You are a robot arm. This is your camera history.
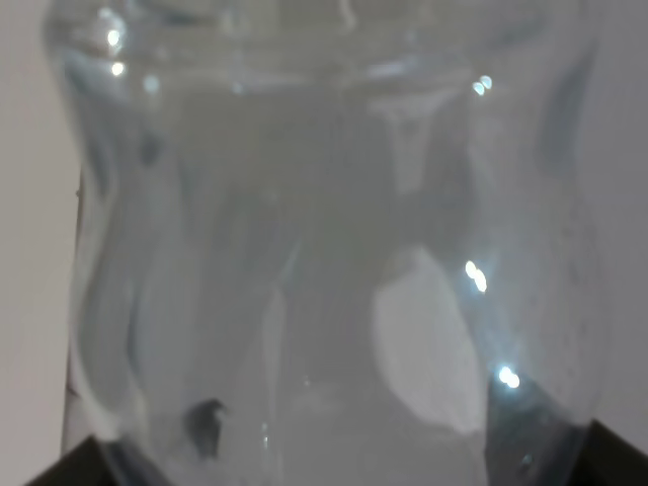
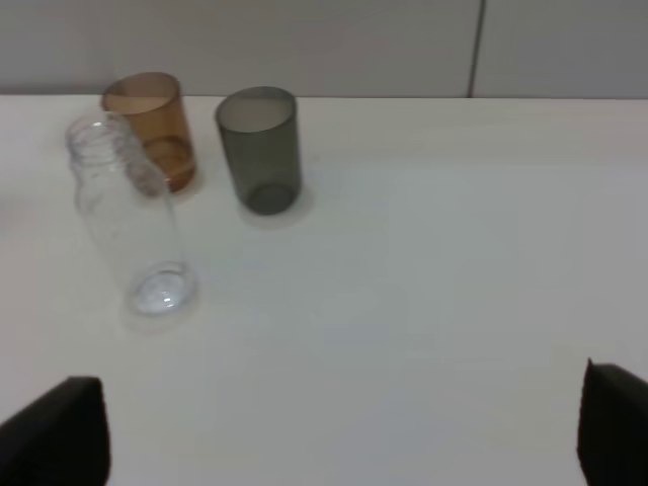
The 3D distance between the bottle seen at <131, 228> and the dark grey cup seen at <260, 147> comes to 13 cm.
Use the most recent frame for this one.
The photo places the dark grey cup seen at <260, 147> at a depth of 50 cm.
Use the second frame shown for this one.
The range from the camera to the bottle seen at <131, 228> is 41 cm.
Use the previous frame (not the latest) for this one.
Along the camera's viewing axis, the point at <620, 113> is 25 cm out.
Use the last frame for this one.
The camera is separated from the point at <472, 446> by 39 cm.
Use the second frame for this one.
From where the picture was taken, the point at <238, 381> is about 43 cm away.
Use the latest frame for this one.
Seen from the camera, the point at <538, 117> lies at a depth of 63 cm.
